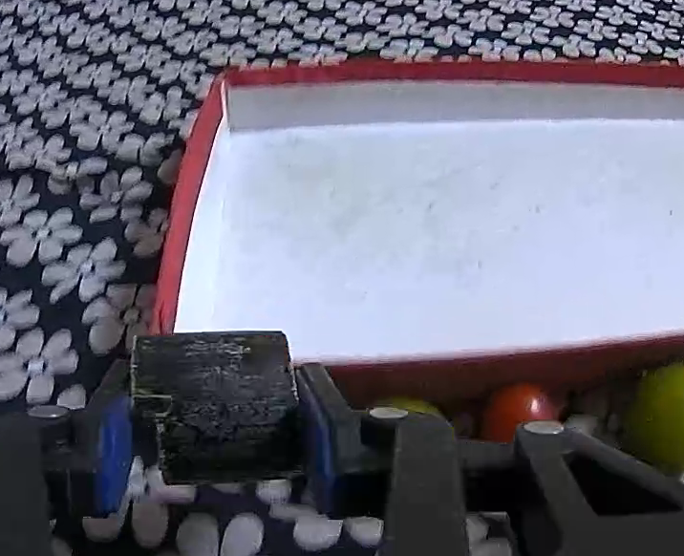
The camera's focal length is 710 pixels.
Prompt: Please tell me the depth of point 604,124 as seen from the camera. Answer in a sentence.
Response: The camera is 38 cm from point 604,124.

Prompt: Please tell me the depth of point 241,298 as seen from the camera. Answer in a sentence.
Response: The camera is 28 cm from point 241,298.

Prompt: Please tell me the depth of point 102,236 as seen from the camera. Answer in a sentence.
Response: The camera is 31 cm from point 102,236.

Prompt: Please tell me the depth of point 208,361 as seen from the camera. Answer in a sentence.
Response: The camera is 14 cm from point 208,361.

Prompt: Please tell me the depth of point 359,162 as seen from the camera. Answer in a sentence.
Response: The camera is 35 cm from point 359,162.

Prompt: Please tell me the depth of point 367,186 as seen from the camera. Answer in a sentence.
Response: The camera is 33 cm from point 367,186.

